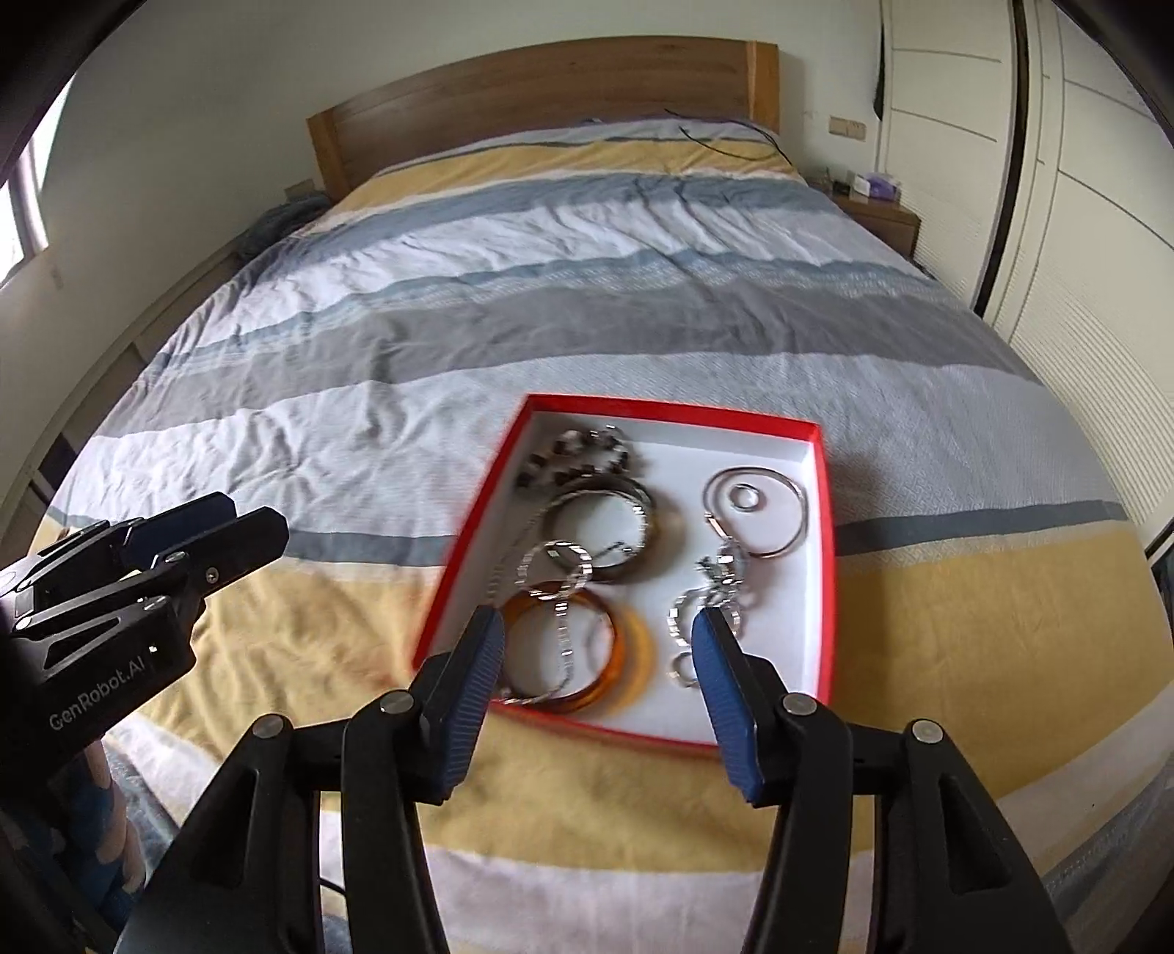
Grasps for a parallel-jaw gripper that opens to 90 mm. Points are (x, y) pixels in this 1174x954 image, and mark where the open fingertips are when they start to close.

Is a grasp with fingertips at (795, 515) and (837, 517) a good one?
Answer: Yes

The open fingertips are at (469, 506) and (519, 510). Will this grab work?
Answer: Yes

